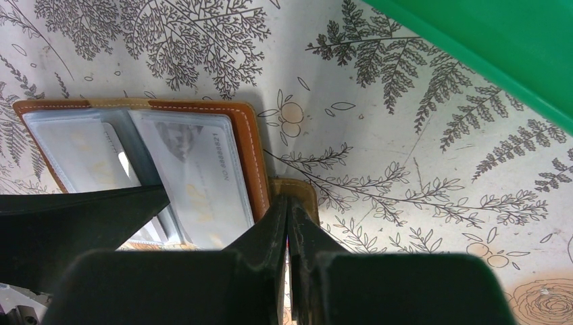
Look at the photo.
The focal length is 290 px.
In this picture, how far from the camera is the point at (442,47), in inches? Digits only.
2.6

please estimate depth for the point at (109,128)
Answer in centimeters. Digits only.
14.9

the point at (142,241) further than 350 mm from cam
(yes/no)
No

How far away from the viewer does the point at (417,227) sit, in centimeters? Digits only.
13.6

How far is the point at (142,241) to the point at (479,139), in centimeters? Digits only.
20.6

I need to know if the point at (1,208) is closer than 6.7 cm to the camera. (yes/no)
No

